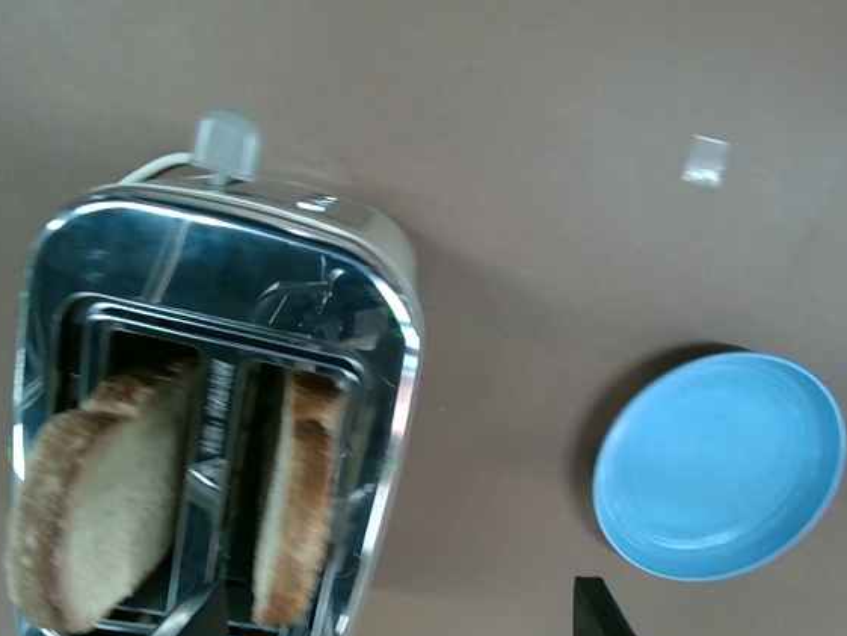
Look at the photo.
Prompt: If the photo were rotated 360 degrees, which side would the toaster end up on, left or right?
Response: left

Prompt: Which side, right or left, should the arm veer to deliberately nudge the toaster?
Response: left

